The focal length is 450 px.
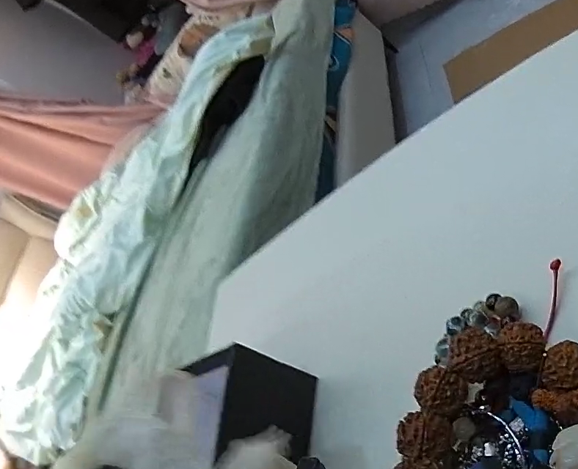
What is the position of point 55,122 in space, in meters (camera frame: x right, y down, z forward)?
(-1.140, -0.602, 1.949)

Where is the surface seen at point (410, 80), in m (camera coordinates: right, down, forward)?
(0.359, -0.513, 1.378)

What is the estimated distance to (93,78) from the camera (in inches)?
88.76

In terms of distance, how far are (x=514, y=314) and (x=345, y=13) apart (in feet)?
4.475

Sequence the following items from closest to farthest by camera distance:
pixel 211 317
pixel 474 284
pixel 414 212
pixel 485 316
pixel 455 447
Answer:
pixel 455 447, pixel 485 316, pixel 474 284, pixel 414 212, pixel 211 317

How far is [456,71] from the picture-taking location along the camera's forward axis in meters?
1.199

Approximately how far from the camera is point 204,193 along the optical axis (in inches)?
29.18

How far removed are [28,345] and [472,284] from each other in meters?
1.524

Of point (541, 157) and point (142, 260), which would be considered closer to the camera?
point (541, 157)

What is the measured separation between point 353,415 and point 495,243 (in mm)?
113

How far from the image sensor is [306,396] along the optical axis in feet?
0.811

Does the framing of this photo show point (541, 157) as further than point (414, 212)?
No

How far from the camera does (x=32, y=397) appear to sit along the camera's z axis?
1202mm

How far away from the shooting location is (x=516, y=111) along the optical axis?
0.768 ft

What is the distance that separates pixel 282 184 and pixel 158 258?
0.930 ft

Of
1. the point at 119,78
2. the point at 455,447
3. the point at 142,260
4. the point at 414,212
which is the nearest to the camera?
the point at 455,447

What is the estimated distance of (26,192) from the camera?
7.540ft

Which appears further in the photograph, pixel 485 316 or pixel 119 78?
pixel 119 78

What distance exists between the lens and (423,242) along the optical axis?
24.1 cm

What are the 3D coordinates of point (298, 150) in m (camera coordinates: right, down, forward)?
(0.012, -0.134, 0.713)

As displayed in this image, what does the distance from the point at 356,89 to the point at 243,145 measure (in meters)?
0.431

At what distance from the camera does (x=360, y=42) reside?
4.169 ft

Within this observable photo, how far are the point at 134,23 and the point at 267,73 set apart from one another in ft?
5.707
